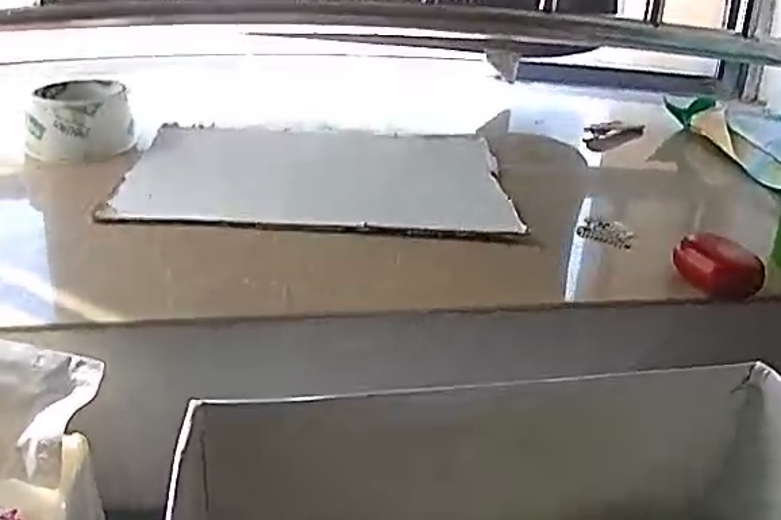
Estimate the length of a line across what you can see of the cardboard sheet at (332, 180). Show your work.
Physical size: about 27.0 cm
Opposite edges: (129, 172), (501, 187)
Size in the image = sqrt((501 - 129)^2 + (187 - 172)^2) = 372 px
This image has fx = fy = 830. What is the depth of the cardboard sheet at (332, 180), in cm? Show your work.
Distance from the camera = focal length * physical size / size in the image = 830 * 27.0 / 372 = 60.2 cm
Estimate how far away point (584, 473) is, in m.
0.410
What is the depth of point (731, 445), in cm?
43.3
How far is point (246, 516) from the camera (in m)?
0.361
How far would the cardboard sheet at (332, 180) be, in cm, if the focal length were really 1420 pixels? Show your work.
Distance from the camera = focal length * physical size / size in the image = 1420 * 27.0 / 372 = 103.1 cm
